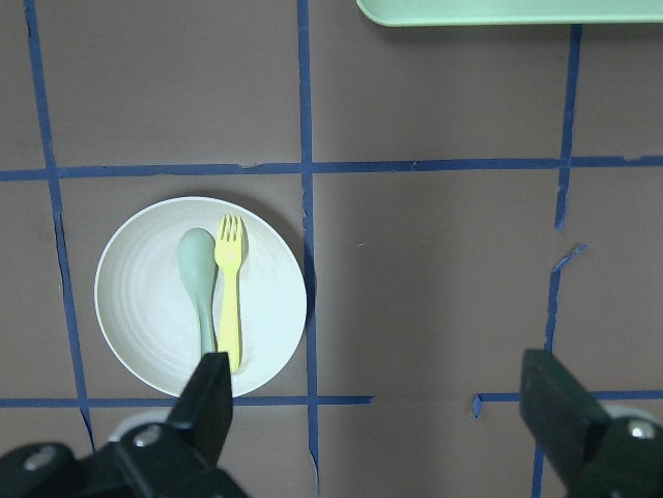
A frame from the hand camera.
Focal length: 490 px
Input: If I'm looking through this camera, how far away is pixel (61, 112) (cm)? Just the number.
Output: 43.7
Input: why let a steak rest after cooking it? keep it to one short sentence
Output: Resting helps the meat hold on to its juices when you cut it.
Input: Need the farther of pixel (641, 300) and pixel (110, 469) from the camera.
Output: pixel (641, 300)
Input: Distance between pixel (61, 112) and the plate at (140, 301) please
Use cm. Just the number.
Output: 18.7
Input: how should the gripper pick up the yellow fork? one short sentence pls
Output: Close the fingers gently across the middle of its handle, keeping clear of the spoon next to it.
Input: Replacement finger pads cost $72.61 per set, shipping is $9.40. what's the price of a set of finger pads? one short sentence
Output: A set of finger pads costs $72.61.
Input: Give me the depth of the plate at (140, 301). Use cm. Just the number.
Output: 47.4
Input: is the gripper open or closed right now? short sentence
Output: The gripper is open, with its two fingers well apart.
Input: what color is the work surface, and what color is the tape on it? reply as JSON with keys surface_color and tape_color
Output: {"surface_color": "gray", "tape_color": "blue"}
